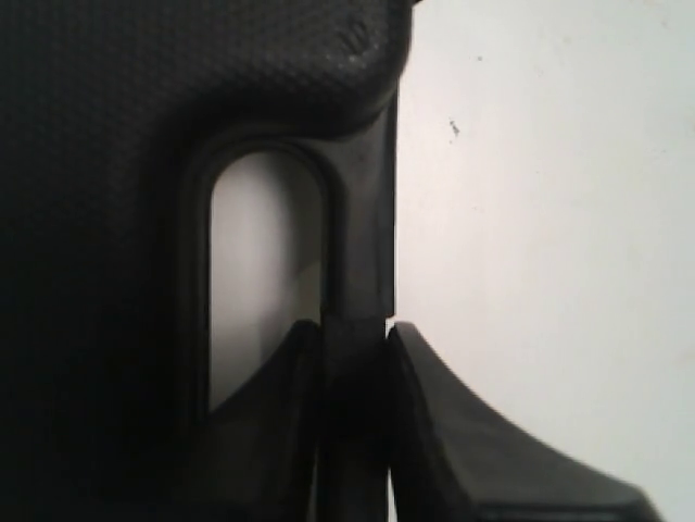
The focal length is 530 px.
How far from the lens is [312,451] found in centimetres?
10.2

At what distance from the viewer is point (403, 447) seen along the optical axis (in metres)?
0.094

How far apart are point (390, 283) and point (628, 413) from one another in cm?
10.2

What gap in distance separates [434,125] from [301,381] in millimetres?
84

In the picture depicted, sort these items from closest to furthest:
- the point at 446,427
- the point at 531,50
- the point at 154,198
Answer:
the point at 446,427, the point at 154,198, the point at 531,50

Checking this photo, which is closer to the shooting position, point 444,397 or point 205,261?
point 444,397

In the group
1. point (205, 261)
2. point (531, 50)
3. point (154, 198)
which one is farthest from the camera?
point (531, 50)

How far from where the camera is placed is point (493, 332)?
0.153 meters

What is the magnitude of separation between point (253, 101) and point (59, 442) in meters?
0.067

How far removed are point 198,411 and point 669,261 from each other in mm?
140

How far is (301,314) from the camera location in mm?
141

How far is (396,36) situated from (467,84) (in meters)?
0.059

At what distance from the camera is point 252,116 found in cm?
9.5

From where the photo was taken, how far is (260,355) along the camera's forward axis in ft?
0.459

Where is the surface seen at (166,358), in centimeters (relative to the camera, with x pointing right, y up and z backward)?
(-3.3, -2.2, -10.0)

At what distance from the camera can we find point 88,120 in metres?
0.087

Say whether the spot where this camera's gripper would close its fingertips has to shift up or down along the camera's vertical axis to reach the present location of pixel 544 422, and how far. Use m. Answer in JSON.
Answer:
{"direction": "down", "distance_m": 0.020}

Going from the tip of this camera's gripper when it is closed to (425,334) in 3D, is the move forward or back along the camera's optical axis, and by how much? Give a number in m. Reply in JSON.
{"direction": "forward", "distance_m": 0.029}

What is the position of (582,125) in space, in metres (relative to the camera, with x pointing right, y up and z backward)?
(0.067, 0.032, -0.154)

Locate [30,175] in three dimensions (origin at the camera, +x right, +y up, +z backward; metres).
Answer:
(-0.051, 0.010, -0.087)

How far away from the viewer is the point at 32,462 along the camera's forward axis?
9.2 cm

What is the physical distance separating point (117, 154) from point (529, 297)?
116 millimetres

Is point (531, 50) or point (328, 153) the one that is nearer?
point (328, 153)

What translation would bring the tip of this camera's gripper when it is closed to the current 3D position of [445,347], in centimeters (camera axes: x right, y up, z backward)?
(2.6, 0.3, -3.0)

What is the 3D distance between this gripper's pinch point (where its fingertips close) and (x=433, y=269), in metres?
0.044

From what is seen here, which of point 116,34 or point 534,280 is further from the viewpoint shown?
point 534,280

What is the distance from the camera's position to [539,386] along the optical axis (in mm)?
157
